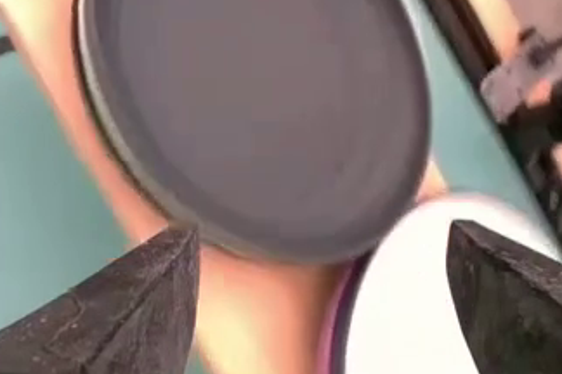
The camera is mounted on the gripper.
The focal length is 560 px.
What is the lateral distance, with direction, from the gripper tips to the dark grey plate at [254, 54]?
Answer: 1.0 in left.
